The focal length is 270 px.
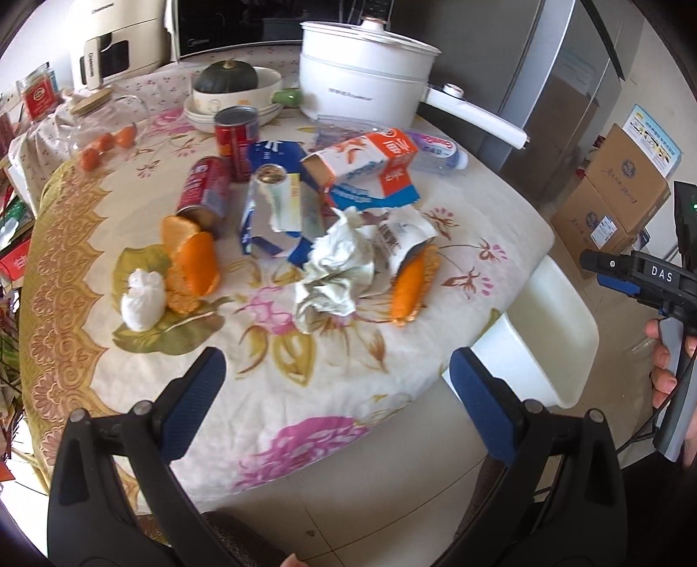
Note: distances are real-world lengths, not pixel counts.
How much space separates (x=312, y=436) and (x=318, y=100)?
43.2 centimetres

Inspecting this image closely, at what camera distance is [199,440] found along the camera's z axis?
0.148m

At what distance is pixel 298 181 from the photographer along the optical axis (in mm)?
240

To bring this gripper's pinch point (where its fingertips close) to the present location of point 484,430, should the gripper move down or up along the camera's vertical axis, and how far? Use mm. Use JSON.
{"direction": "down", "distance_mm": 18}

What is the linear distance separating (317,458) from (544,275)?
491mm

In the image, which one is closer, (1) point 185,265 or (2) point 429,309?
(1) point 185,265

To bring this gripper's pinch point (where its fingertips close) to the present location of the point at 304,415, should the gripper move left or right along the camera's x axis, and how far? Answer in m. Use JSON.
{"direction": "left", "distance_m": 0.023}

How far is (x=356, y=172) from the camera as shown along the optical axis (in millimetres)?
239

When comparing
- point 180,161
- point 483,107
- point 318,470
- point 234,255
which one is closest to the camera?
point 234,255

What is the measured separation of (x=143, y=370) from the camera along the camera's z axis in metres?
0.167

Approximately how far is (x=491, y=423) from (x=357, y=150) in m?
0.247

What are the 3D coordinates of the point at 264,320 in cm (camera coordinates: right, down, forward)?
(-5.9, 3.7, 21.1)

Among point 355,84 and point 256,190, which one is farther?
point 355,84

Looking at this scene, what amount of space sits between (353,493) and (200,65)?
871 millimetres

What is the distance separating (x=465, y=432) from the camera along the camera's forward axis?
0.448 metres

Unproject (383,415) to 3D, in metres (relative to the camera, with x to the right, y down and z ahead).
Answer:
(0.038, 0.115, 0.195)

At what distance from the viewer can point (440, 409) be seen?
0.471 metres

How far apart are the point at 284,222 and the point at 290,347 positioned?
10.1cm

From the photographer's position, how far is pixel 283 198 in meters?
0.226

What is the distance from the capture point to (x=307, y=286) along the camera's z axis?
197 millimetres

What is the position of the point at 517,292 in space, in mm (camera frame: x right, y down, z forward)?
(213, 20, 264)

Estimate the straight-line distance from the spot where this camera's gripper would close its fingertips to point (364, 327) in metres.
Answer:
0.093

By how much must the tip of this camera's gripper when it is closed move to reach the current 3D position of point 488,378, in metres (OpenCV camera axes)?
(0.053, 0.002, -0.053)

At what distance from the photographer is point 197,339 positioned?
0.192m

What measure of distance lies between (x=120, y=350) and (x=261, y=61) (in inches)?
22.26

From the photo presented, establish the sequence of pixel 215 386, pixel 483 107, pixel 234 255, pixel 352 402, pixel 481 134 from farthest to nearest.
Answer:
pixel 481 134, pixel 483 107, pixel 234 255, pixel 352 402, pixel 215 386

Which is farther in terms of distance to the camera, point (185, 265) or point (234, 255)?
point (234, 255)
